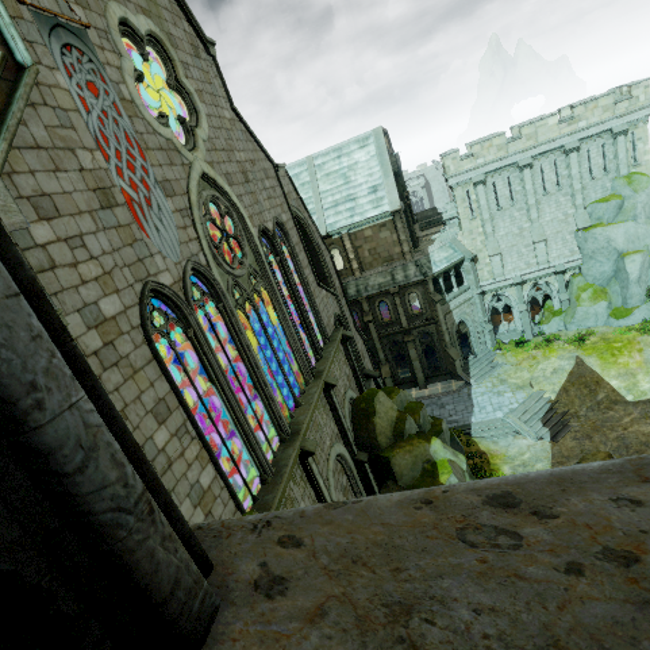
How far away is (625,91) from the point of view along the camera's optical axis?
33067 millimetres

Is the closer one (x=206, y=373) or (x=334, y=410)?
(x=206, y=373)

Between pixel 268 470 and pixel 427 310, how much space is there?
24395 mm

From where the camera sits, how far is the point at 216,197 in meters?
15.8

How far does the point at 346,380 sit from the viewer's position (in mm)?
24046

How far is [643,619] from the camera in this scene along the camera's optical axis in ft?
2.51

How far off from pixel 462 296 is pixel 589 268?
9683 mm

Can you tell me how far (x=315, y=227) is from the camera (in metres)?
27.0

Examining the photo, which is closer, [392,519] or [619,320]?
[392,519]

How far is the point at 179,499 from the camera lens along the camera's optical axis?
9.44 metres

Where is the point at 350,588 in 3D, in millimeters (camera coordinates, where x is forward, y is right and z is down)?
(1045, 65, 670)

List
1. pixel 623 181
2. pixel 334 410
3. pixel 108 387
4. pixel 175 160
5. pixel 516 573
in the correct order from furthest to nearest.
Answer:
pixel 623 181 → pixel 334 410 → pixel 175 160 → pixel 108 387 → pixel 516 573

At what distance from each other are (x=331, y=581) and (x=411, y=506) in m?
0.31

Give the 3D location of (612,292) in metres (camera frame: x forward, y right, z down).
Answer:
(33.74, 22.36, -2.41)

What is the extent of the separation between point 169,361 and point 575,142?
31.8m

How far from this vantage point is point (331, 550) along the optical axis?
118 centimetres

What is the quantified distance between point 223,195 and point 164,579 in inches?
652

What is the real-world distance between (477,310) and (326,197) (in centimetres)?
1581

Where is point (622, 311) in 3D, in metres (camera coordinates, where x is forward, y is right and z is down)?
(33.27, 22.85, -0.94)

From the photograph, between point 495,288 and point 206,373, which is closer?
point 206,373

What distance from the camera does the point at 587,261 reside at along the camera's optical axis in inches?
1344

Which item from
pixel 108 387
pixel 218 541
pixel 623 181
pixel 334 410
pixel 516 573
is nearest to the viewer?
pixel 516 573

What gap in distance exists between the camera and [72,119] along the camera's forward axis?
9.89m
